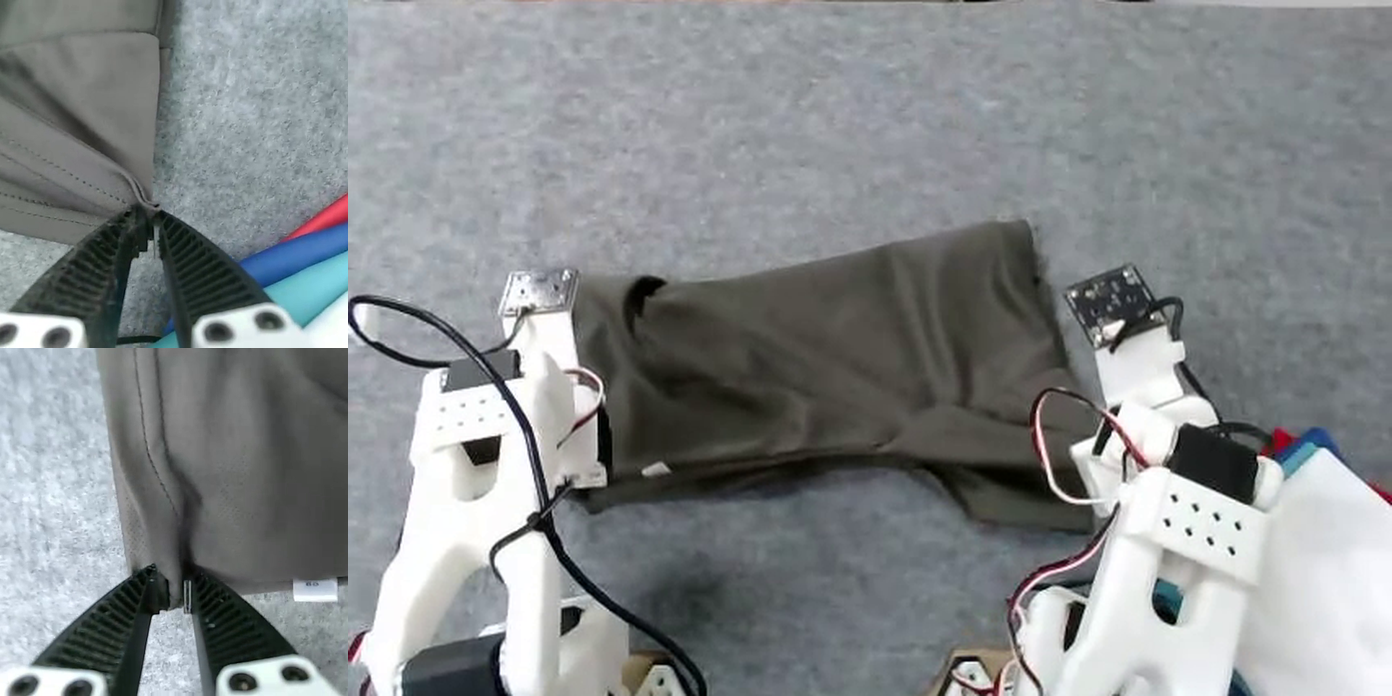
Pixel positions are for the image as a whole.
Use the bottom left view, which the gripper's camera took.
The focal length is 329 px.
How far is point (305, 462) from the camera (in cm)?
12.1
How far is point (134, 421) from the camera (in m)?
0.115
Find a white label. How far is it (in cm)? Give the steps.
Position in the image: (315, 589)
Edges: (293, 590), (337, 590)
Size in pixels = 337 − 293 = 44 px
Real size ≈ 1.8 cm
Depth = focal length × real size / size in pixels = 329 × 1.8 / 44 = 13.5 cm
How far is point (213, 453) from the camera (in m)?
0.120
